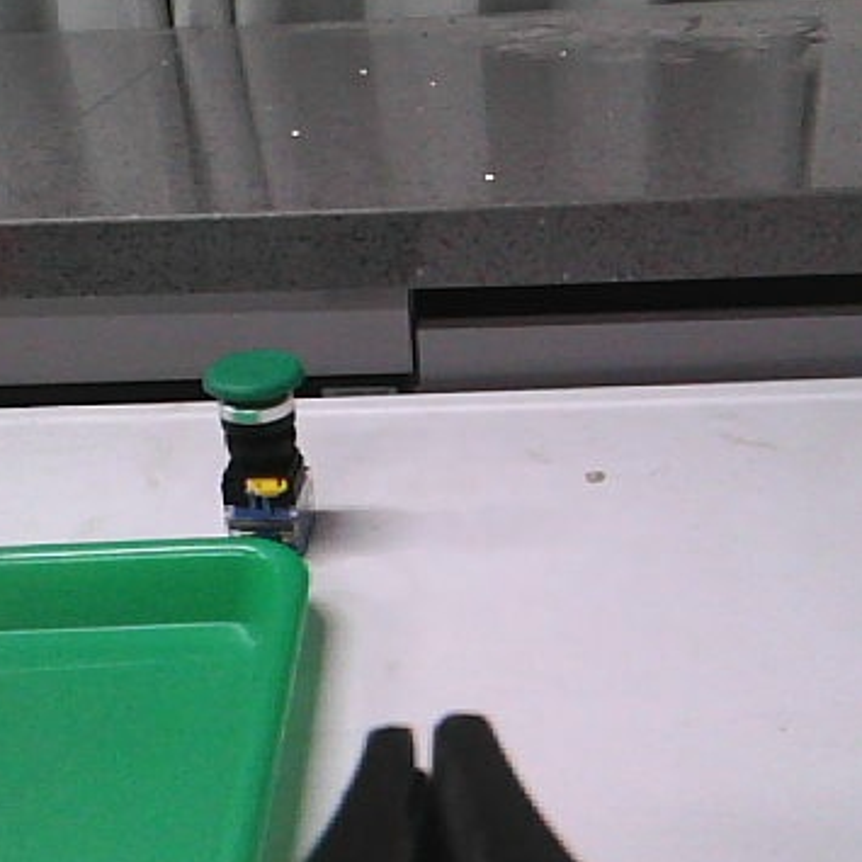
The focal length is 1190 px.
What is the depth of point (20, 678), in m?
0.419
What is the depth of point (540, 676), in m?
0.405
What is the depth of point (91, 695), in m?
0.408
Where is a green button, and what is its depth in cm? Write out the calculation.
Location: (263, 375)
Endpoints: (205, 377), (302, 377)
Span in the image = 302 - 205 = 97 px
Physical span: about 3.7 cm
Depth = focal length * physical span / span in the image = 1190 * 3.7 / 97 = 45.4 cm
